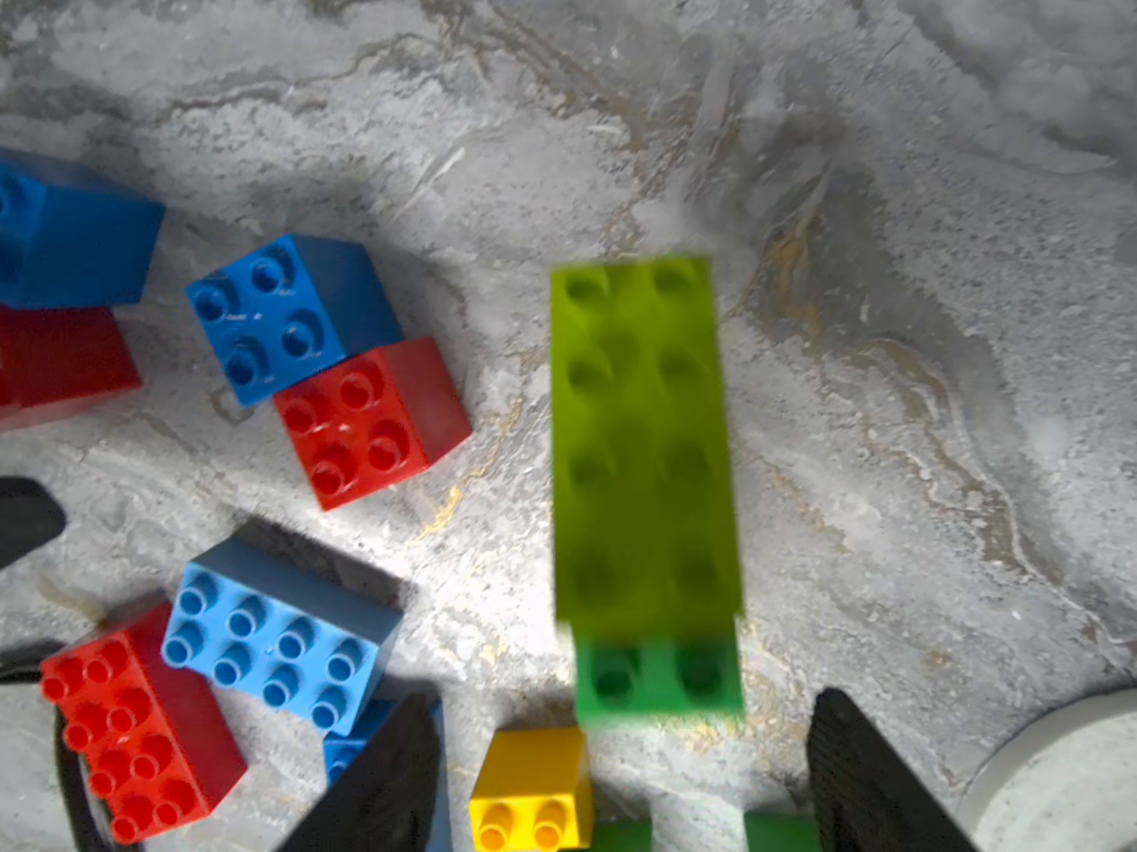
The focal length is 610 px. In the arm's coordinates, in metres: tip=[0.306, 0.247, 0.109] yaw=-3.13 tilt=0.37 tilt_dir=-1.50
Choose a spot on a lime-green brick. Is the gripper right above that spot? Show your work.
Lime-green brick: pixel (645, 534)
Where the gripper would land: (633, 694)
Offset right in the image ≈ 0.002 m
Offset up in the image ≈ 0.026 m
Image right, in the arm's axes = (cos(yaw), sin(yaw)) = (cos(-3.13), sin(-3.13)) = (-1.000, -0.012)
Image up, in the arm's axes = (-sin(yaw), cos(yaw)) = (0.012, -1.000)
Move = offset right · image right + offset up · image up = 0.002 · (-1.000, -0.012) + 0.026 · (0.012, -1.000) = (-0.002, -0.026) m
Goal = tip + move = (0.306, 0.247) + (-0.002, -0.026) = (0.304, 0.221) m
Length of the move = √((-0.002)² + (-0.026)²) = 0.026 m
Lined up (within 0.02 m)? 0.026 ≥ 0.02, so no
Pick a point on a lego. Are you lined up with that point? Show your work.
Lego: pixel (295, 312)
Where the gripper would land: (633, 694)
Offset right in the image ≈ -0.085 m
Offset up in the image ≈ 0.062 m
Image right, in the arm's axes = (cos(yaw), sin(yaw)) = (cos(-3.13), sin(-3.13)) = (-1.000, -0.012)
Image up, in the arm's axes = (-sin(yaw), cos(yaw)) = (0.012, -1.000)
Move = offset right · image right + offset up · image up = -0.085 · (-1.000, -0.012) + 0.062 · (0.012, -1.000) = (0.086, -0.061) m
Goal = tip + move = (0.306, 0.247) + (0.086, -0.061) = (0.392, 0.186) m
Length of the move = √(0.086² + (-0.061)²) = 0.105 m
Lined up (within 0.02 m)? 0.105 ≥ 0.02, so no
